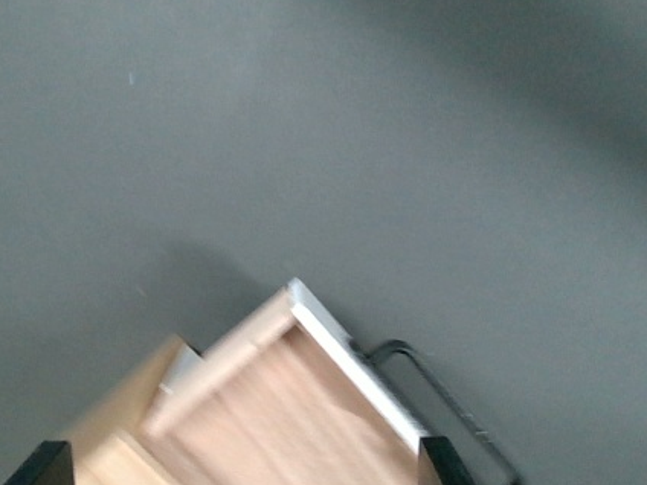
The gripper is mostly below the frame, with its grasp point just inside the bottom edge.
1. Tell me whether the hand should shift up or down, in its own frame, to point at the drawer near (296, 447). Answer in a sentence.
For pointing at the drawer near (296, 447), the required vertical shift in the gripper's own frame is down.
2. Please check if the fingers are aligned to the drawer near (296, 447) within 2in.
No.
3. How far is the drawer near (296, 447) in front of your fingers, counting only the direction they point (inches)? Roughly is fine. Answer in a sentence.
The gripper's remaining advance to be level with the drawer near (296, 447) is 12in.
